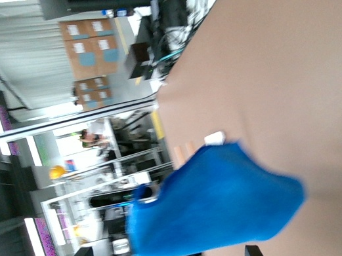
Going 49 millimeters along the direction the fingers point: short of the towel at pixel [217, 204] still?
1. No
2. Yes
2
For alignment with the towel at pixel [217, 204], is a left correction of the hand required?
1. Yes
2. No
2
